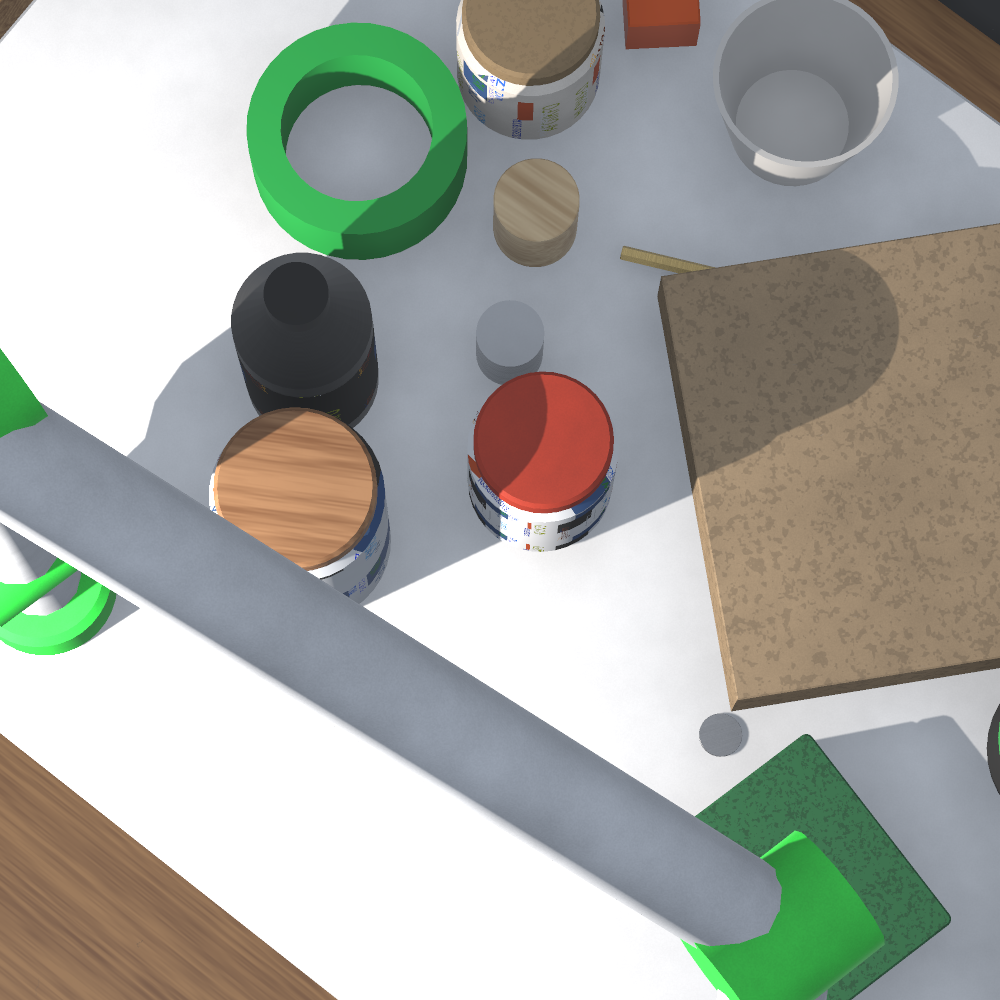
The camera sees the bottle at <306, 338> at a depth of 5.3 feet.
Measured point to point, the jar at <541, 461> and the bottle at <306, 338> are 0.4 feet apart.
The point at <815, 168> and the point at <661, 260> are 0.3 feet apart.
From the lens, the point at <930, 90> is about 5.9 feet away.
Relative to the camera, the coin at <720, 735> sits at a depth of 5.7 feet.
